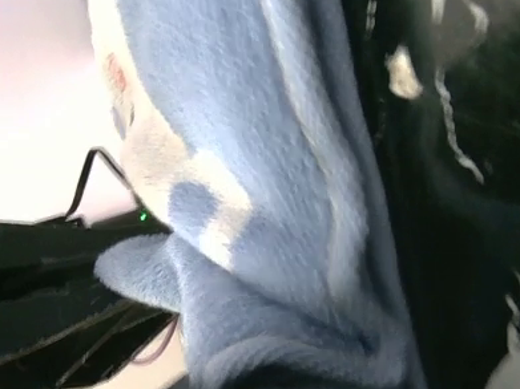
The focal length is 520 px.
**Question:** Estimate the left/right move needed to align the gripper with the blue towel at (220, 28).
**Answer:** left: 0.7 centimetres

